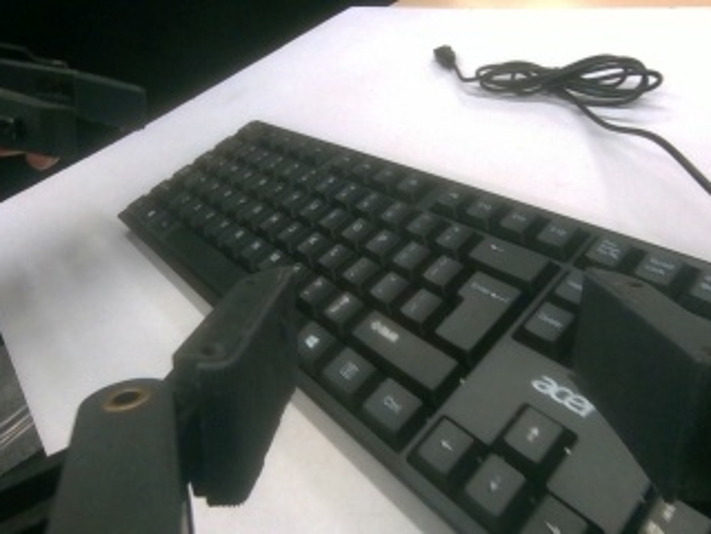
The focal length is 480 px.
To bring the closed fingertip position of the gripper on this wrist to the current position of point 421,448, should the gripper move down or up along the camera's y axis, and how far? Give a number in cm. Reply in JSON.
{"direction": "down", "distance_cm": 5.1}

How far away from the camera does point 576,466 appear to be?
133 mm

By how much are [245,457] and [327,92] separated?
418 millimetres

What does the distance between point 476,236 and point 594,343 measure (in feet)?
0.413

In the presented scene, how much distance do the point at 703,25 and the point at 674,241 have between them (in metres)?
0.233

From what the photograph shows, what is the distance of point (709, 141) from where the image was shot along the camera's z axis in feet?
0.774

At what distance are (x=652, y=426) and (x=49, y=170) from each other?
22.56 inches

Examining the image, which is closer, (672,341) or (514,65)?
(672,341)

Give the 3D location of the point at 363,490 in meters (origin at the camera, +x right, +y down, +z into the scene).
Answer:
(0.003, 0.078, 0.168)

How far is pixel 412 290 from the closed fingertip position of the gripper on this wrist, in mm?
91

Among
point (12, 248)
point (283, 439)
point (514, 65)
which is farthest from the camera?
point (12, 248)

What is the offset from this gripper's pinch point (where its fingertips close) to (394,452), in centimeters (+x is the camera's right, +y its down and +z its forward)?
(-0.5, 5.4, 4.5)

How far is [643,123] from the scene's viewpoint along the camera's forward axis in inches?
10.44

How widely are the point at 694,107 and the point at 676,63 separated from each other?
2.42 inches

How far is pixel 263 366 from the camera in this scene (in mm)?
78

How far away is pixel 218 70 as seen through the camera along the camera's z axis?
23.91 inches

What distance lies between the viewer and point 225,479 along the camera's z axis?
7.1cm

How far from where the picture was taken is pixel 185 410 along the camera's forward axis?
0.220 ft

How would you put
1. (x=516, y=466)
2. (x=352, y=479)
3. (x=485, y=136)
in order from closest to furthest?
(x=516, y=466), (x=352, y=479), (x=485, y=136)

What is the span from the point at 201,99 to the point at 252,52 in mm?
128

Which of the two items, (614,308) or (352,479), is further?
(352,479)

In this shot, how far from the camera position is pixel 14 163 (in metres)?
0.498

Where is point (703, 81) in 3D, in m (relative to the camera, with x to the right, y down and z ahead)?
(0.211, -0.113, 0.276)

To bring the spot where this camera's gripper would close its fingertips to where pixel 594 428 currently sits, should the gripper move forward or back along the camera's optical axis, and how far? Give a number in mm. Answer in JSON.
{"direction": "forward", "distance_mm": 27}

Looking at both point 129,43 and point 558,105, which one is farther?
point 129,43

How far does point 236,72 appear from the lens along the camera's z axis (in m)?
0.613

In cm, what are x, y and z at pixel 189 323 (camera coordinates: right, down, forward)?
(-8.7, 3.0, 26.4)
